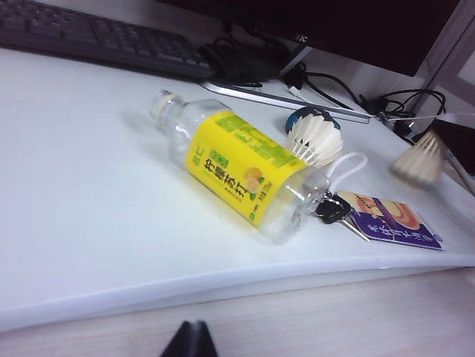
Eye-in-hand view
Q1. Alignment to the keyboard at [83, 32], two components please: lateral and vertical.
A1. Left 16.6 cm, then up 3.7 cm.

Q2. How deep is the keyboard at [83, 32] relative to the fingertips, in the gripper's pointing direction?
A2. Around 38.5 cm.

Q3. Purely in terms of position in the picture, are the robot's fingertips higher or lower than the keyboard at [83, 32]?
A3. Lower.

